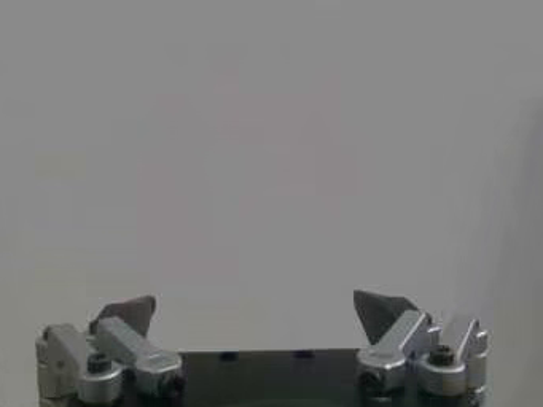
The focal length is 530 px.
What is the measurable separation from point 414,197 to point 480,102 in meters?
0.144

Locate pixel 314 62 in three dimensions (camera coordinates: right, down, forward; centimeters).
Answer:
(4.9, -16.4, 61.1)

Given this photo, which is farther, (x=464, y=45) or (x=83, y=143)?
(x=464, y=45)

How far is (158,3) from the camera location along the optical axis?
0.587 meters

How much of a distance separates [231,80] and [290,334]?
0.293 metres

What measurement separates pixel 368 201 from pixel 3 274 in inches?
16.28

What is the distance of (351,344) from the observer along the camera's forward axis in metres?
0.596

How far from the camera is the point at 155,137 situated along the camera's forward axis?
58.0 centimetres

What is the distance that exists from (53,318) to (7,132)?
0.211 meters

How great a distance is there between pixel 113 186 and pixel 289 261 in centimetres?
21.2

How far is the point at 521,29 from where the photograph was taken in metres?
0.656

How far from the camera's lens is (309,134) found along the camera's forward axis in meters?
0.604

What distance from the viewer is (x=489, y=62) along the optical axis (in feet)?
2.118

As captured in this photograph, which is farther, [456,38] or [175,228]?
[456,38]

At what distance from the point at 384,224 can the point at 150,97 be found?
30.3 cm

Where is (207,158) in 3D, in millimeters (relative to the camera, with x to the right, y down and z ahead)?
(-72, -51, 585)

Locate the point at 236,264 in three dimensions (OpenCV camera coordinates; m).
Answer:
(-0.040, 0.068, 0.583)

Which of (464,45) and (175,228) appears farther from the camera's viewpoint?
(464,45)

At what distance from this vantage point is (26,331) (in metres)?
0.554

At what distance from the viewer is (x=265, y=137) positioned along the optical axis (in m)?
0.595

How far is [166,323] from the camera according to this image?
22.43 inches
